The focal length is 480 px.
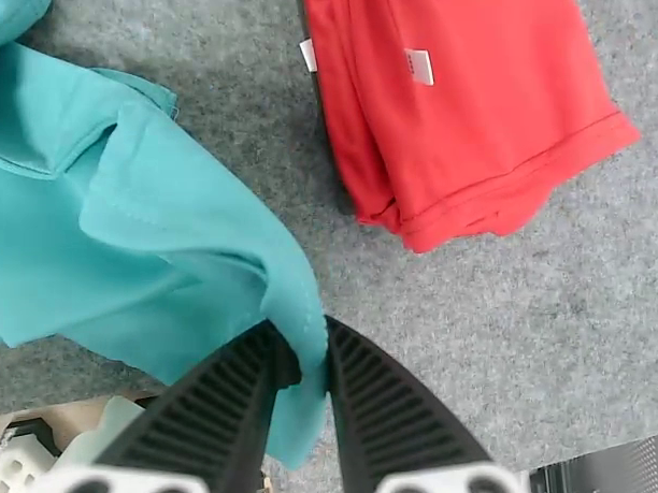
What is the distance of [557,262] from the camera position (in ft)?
1.013

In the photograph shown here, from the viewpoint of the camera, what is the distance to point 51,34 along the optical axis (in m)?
0.224

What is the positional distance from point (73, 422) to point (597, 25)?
377mm

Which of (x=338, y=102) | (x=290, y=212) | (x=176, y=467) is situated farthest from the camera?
(x=290, y=212)

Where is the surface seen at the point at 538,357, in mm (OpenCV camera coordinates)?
(134, 71, 309)

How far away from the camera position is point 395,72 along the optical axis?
0.209 metres

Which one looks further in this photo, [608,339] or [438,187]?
[608,339]

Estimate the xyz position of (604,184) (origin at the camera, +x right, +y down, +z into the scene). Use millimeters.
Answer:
(181, -41, 316)

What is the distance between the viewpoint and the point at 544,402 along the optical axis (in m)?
0.313

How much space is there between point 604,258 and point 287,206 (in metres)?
0.216

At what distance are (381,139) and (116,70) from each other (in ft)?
0.423

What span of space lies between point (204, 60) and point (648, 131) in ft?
0.947

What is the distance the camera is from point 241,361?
110 mm

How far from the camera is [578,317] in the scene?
0.316 meters

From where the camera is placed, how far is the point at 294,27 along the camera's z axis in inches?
9.97

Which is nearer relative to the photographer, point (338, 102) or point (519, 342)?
point (338, 102)

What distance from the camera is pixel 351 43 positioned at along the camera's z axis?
8.42 inches

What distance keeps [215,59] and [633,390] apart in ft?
1.124

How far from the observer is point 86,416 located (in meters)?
0.238

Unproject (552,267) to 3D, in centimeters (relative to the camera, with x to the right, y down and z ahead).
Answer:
(14.3, 1.4, 30.8)

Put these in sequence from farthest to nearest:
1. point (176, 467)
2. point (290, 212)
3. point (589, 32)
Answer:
point (589, 32) → point (290, 212) → point (176, 467)

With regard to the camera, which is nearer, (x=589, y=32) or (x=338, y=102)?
(x=338, y=102)

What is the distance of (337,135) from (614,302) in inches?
9.04
